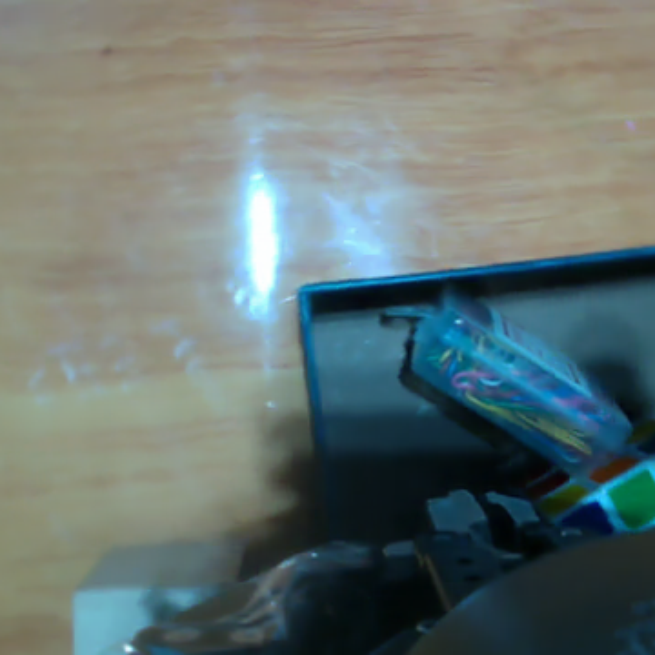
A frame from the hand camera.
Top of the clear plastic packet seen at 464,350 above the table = 53 mm.
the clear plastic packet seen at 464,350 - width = 31 mm.
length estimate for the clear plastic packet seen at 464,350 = 75 mm.
